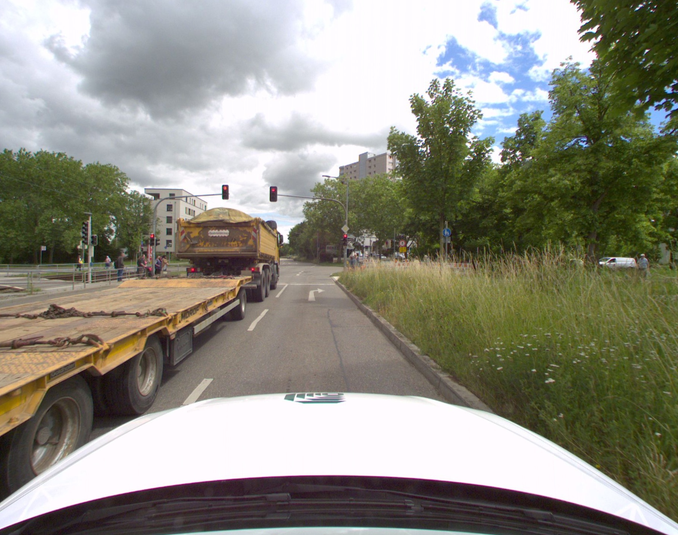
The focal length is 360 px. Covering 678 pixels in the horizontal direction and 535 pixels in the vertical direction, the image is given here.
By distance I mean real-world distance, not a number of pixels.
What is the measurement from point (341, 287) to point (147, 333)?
1480 centimetres

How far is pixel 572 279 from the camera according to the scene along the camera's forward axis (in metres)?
8.39

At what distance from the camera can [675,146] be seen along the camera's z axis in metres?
16.3

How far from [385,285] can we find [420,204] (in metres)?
2.89

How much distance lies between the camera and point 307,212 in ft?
201

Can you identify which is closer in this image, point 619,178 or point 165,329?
point 165,329

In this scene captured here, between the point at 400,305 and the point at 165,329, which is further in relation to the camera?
the point at 400,305

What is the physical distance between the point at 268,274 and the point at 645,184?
16720 mm

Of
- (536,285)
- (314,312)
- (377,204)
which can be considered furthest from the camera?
(377,204)

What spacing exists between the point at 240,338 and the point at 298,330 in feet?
4.40

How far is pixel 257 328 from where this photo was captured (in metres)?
7.57

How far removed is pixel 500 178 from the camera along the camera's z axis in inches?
1132

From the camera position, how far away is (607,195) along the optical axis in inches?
730

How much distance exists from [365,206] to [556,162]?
48.2m

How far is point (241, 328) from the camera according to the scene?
297 inches

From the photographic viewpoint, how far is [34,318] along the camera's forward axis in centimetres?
347

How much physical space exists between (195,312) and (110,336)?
2222mm

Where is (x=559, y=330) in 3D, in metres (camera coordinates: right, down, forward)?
(2.18, 0.62, 3.86)

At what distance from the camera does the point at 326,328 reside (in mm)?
7680

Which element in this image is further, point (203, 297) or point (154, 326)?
point (203, 297)

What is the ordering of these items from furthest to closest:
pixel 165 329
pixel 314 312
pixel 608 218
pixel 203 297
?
pixel 608 218
pixel 314 312
pixel 203 297
pixel 165 329

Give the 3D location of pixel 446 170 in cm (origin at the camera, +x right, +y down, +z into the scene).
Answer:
(335, -303, 1170)

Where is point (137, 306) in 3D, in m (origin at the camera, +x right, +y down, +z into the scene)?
(-2.55, 0.48, 4.40)
